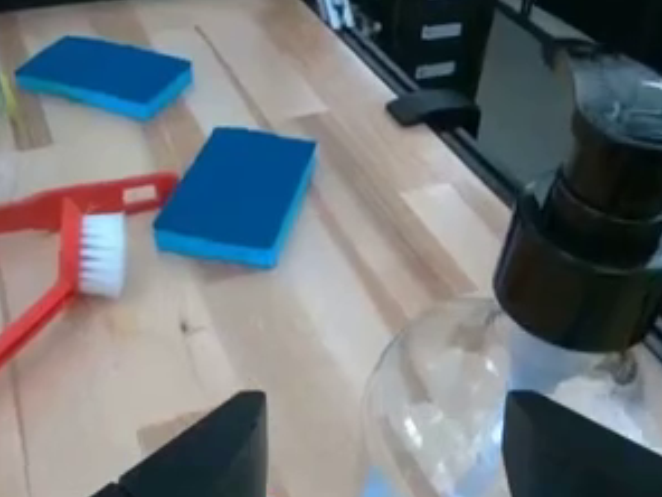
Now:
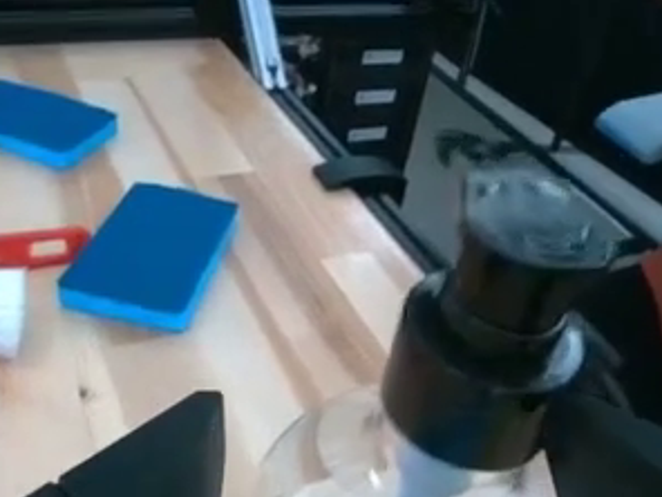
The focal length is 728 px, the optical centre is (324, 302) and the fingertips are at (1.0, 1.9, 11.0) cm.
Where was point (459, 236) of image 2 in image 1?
[571, 128]
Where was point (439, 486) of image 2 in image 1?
[549, 371]
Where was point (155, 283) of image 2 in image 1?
[243, 222]
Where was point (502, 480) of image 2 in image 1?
[611, 361]
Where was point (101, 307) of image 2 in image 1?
[195, 247]
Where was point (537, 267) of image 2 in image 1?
[650, 150]
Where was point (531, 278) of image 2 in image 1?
[645, 161]
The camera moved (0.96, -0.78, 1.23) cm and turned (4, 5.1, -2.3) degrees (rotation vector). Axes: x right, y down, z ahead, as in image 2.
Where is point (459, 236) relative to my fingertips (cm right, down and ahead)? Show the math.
Match in image 1: (571, 128)
Lens distortion: small
With the camera's turn undone = (571, 128) rotated by (-4, -5.1, 2.3) degrees = (503, 193)
Disparity in x = 503 - 459 = 44 px
Pixels from centre = 503 - 324 = 179 px
Depth = (focal length * move right - pixels from centre * move ahead) / disparity = (728 * 0.96 - 179 * 1.23) / 44 = (698.88 - 220.17) / 44 = 478.71 / 44 = 10.9 cm
Right of the camera = (x - centre x) * depth / focal length = (459 - 324) * 10.9 / 728 = 2.0 cm
Down from the camera = (y - centre y) * depth / focal length = (236 - 302) * 10.9 / 728 = -1.0 cm
Offset = (right, down, depth) - fingertips = (2.0, -1.0, 10.9) - (1.0, 1.9, 11.0) = (1.0, -2.9, -0.1) cm
Between the fingers? no
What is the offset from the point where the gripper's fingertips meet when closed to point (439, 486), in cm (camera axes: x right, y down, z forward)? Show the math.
Match in image 1: (549, 371)
Lens distortion: small
With the camera's turn undone = (549, 371) rotated by (-4, -5.1, 2.3) degrees = (478, 428)
Disparity in y = 428 - 486 = -58 px
Pixels from centre = 428 - 302 = 126 px
Depth = (focal length * move down - pixels from centre * move ahead) / disparity = (728 * (-0.78) - 126 * 1.23) / (-58) = (-567.84 - 154.98) / (-58) = -722.82 / (-58) = 12.5 cm
Right of the camera = (x - centre x) * depth / focal length = (439 - 324) * 12.5 / 728 = 2.0 cm
Down from the camera = (y - centre y) * depth / focal length = (486 - 302) * 12.5 / 728 = 3.2 cm
Offset = (right, down, depth) - fingertips = (2.0, 3.2, 12.5) - (1.0, 1.9, 11.0) = (1.0, 1.3, 1.5) cm
Between the fingers? maybe
